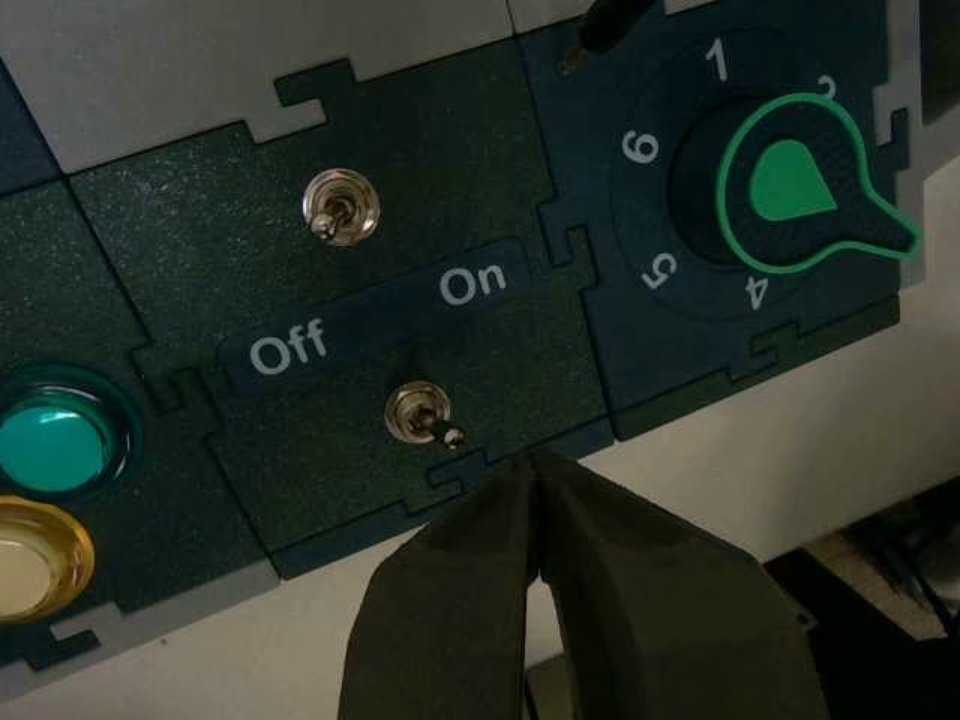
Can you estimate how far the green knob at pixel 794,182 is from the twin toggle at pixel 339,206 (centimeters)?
10.6 centimeters
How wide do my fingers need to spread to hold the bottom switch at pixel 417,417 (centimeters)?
1.7 centimeters
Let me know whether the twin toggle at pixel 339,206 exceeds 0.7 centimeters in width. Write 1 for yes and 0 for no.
1
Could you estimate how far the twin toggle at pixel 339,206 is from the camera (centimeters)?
14.7 centimeters
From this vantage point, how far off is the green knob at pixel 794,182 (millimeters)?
152 millimeters
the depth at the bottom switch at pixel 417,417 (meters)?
0.162 meters
